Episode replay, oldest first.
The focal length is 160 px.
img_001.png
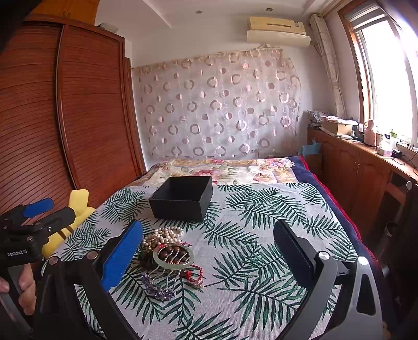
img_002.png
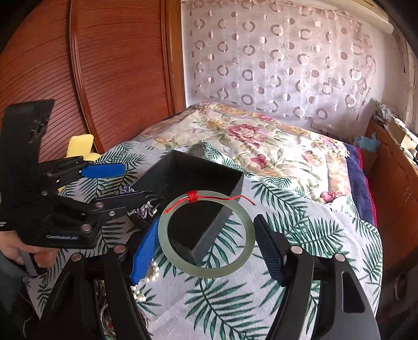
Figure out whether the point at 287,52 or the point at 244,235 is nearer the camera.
The point at 244,235.
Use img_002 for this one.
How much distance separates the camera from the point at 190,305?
0.14 metres.
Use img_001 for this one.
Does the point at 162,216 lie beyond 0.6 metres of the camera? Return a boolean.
False
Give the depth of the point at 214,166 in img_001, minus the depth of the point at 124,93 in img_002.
0.67 metres.
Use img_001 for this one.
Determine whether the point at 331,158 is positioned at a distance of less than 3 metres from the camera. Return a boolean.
True
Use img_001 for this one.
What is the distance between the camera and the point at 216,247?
0.27 metres.
